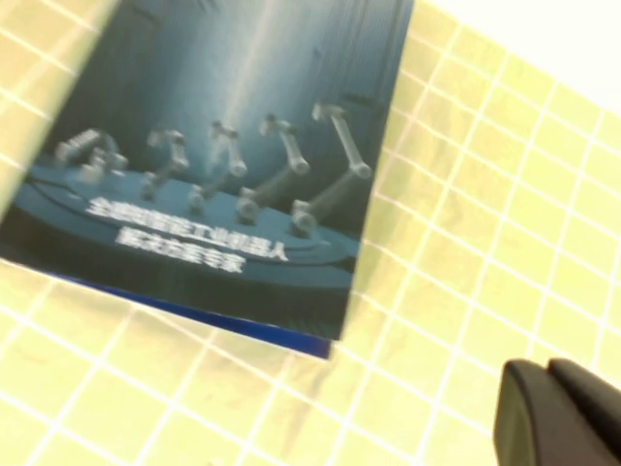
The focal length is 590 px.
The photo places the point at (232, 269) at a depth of 37 cm.
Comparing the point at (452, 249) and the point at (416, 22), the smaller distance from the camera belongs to the point at (452, 249).
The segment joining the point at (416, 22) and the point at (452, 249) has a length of 22 cm.
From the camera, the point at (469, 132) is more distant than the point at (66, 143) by 11 cm.
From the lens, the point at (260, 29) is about 46 cm away.
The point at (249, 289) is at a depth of 37 cm.
